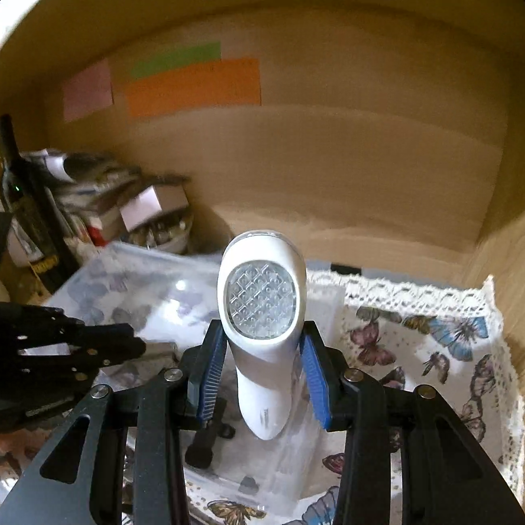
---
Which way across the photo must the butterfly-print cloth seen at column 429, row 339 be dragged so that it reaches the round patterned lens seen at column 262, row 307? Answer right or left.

Left.

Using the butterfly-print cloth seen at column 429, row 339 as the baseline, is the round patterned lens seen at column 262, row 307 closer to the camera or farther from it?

Closer.

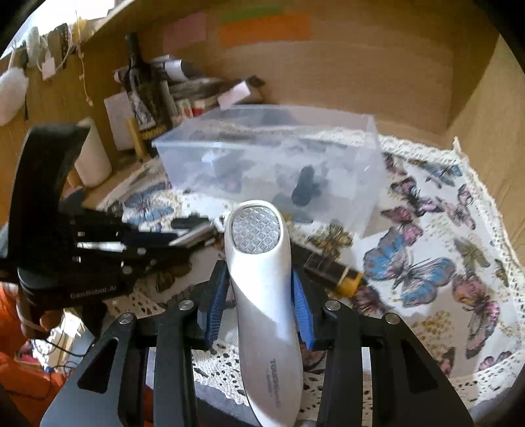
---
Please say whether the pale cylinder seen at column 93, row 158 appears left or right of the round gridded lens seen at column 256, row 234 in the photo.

Left.

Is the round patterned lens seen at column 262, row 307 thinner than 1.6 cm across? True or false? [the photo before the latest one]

False.

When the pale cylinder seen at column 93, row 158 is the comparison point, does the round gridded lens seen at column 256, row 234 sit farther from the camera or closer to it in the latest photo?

Closer.

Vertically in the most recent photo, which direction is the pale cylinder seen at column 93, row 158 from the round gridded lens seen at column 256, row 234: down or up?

Up.

